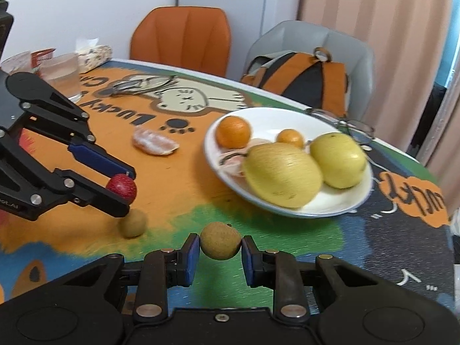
Flicking between left and right images of a stereo camera here, which would appear to jump less: the peeled citrus segment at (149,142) or the small brown round fruit at (219,239)?
(A) the small brown round fruit
(B) the peeled citrus segment
B
Measuring distance in pixels from the image's bottom edge, which of the small brown round fruit at (219,239) or the peeled citrus segment is closer?
(A) the small brown round fruit
(B) the peeled citrus segment
A
To correct an aim that landed on the peeled citrus segment when the small brown round fruit at (219,239) was the target, which way in the image should it move, right or left?
(A) right
(B) left
A
Were both items moved onto the same ray from the camera without changing their distances, which would be the occluded one, the small brown round fruit at (219,239) or the peeled citrus segment?
(A) the small brown round fruit
(B) the peeled citrus segment
B
If motion from the peeled citrus segment's position to the small brown round fruit at (219,239)'s position continued one more equal step, would it end up to the left or right of the small brown round fruit at (219,239)?
(A) left
(B) right
B
